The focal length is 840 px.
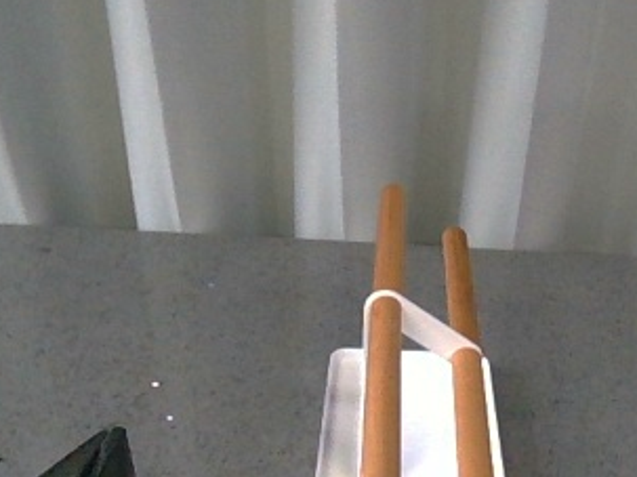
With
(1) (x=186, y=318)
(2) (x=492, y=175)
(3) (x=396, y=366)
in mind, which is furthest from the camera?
(2) (x=492, y=175)

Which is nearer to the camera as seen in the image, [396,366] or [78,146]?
[396,366]

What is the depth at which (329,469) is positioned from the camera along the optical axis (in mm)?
477

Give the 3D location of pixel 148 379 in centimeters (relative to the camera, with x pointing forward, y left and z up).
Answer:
(56.1, 11.2, -9.4)

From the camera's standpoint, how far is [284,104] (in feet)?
2.328

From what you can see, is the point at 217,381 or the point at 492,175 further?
the point at 492,175

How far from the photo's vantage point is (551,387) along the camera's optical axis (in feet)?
1.791

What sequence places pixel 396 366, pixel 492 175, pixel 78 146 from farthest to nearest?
pixel 78 146 → pixel 492 175 → pixel 396 366

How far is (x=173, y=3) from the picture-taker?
0.648 m

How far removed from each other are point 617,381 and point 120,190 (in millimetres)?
468

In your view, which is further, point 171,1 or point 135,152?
point 135,152

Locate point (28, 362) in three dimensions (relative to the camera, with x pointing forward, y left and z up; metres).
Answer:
(0.581, 0.196, -0.085)

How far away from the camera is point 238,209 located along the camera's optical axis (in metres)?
0.766

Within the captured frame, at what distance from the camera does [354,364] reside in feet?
1.858

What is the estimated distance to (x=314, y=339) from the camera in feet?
1.966

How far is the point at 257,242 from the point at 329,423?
253 millimetres

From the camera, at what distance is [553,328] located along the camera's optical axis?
61.2 cm

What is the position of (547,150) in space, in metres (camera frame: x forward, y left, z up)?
(0.674, -0.187, 0.071)

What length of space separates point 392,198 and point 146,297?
0.251 m

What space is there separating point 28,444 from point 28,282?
198 mm

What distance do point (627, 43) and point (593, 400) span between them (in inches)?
11.15

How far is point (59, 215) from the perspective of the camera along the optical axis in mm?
795

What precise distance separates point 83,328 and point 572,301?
37.1 cm
